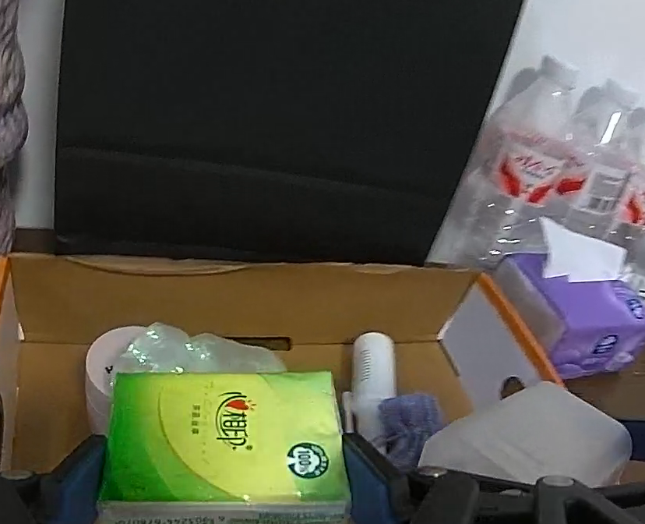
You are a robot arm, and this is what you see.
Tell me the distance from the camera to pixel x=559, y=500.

9.0 cm.

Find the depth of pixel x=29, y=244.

43.3 cm.

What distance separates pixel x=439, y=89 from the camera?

33.8 cm.

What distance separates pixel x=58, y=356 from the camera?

34.3 cm.

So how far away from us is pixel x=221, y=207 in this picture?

35.8 cm.

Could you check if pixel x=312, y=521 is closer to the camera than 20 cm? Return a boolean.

True

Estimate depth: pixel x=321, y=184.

36.2 cm.

